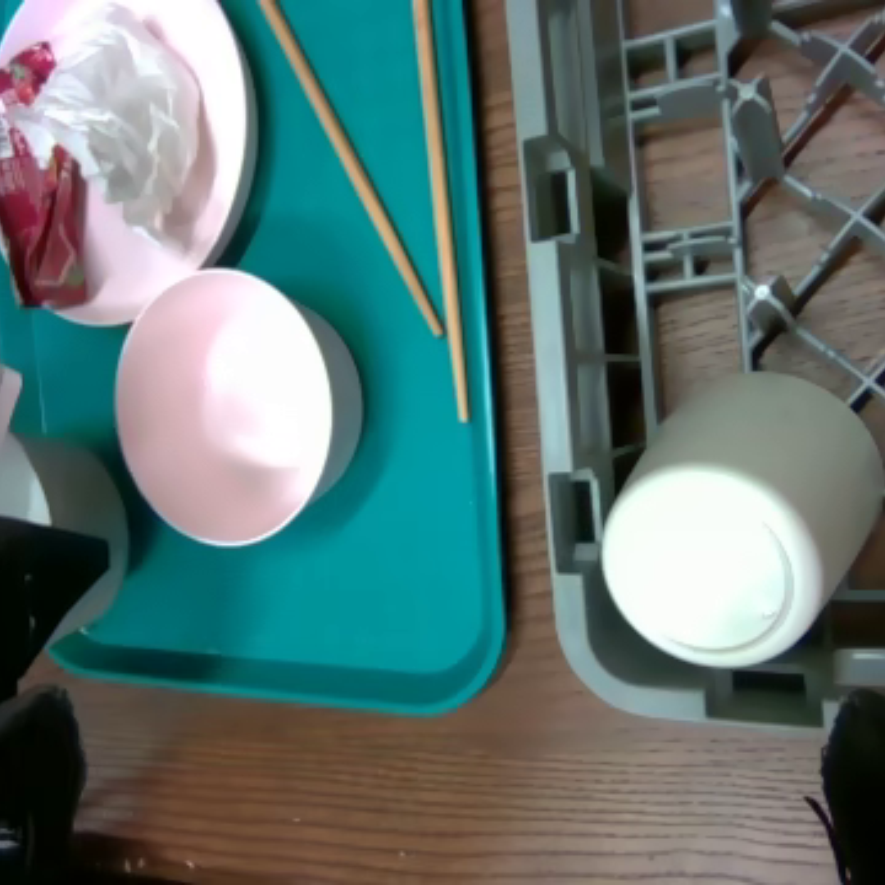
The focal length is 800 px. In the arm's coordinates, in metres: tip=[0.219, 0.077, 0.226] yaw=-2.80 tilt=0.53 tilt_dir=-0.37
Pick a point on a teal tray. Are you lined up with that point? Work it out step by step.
Teal tray: at (345, 615)
Where the gripper would land: (644, 537)
Offset right in the picture ≈ -0.161 m
Offset up in the picture ≈ -0.076 m
Picture right, in the arm's axes = (cos(yaw), sin(yaw)) = (cos(-2.80), sin(-2.80)) = (-0.942, -0.335)
Picture up, in the arm's axes = (-sin(yaw), cos(yaw)) = (0.335, -0.942)
Move = offset right * picture right + offset up * picture up = -0.161 * (-0.942, -0.335) + (-0.076) * (0.335, -0.942) = (0.126, 0.126) m
New position = tip + move = (0.219, 0.077) + (0.126, 0.126) = (0.345, 0.203) m
Length of the move = sqrt(0.126^2 + 0.126^2) = 0.178 m
Lined up (within 0.02 m)? 0.178 >= 0.02, so no
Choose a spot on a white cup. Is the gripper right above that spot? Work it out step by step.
White cup: at (748, 502)
Where the gripper would land: (644, 537)
Offset right in the picture ≈ 0.025 m
Offset up in the picture ≈ 0.011 m
Picture right, in the arm's axes = (cos(yaw), sin(yaw)) = (cos(-2.80), sin(-2.80)) = (-0.942, -0.335)
Picture up, in the arm's axes = (-sin(yaw), cos(yaw)) = (0.335, -0.942)
Move = offset right * picture right + offset up * picture up = 0.025 * (-0.942, -0.335) + 0.011 * (0.335, -0.942) = (-0.020, -0.019) m
New position = tip + move = (0.219, 0.077) + (-0.020, -0.019) = (0.199, 0.058) m
Length of the move = sqrt((-0.020)^2 + (-0.019)^2) = 0.028 m
Lined up (within 0.02 m)? 0.028 >= 0.02, so no
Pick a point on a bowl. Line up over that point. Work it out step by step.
Bowl: at (242, 397)
Where the gripper would land: (644, 537)
Offset right in the picture ≈ -0.214 m
Offset up in the picture ≈ 0.028 m
Picture right, in the arm's axes = (cos(yaw), sin(yaw)) = (cos(-2.80), sin(-2.80)) = (-0.942, -0.335)
Picture up, in the arm's axes = (-sin(yaw), cos(yaw)) = (0.335, -0.942)
Move = offset right * picture right + offset up * picture up = -0.214 * (-0.942, -0.335) + 0.028 * (0.335, -0.942) = (0.211, 0.045) m
New position = tip + move = (0.219, 0.077) + (0.211, 0.045) = (0.430, 0.122) m
Length of the move = sqrt(0.211^2 + 0.045^2) = 0.216 m
Lined up to begin with (within 0.02 m)? 0.216 >= 0.02, so no
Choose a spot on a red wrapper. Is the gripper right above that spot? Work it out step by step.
Red wrapper: at (40, 195)
Where the gripper would land: (644, 537)
Offset right in the picture ≈ -0.332 m
Offset up in the picture ≈ 0.132 m
Picture right, in the arm's axes = (cos(yaw), sin(yaw)) = (cos(-2.80), sin(-2.80)) = (-0.942, -0.335)
Picture up, in the arm's axes = (-sin(yaw), cos(yaw)) = (0.335, -0.942)
Move = offset right * picture right + offset up * picture up = -0.332 * (-0.942, -0.335) + 0.132 * (0.335, -0.942) = (0.357, -0.013) m
New position = tip + move = (0.219, 0.077) + (0.357, -0.013) = (0.576, 0.064) m
Length of the move = sqrt(0.357^2 + (-0.013)^2) = 0.357 m
Lined up (within 0.02 m)? 0.357 >= 0.02, so no
